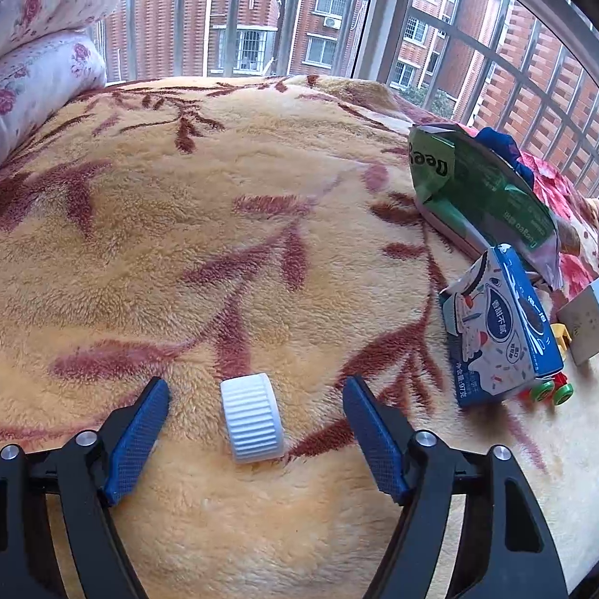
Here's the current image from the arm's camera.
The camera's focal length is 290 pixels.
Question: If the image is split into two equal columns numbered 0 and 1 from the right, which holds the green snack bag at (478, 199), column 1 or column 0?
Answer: Column 0.

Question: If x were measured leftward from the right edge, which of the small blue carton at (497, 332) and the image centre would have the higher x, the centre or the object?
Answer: The centre.

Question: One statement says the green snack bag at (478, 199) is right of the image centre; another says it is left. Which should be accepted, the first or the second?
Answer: The first.

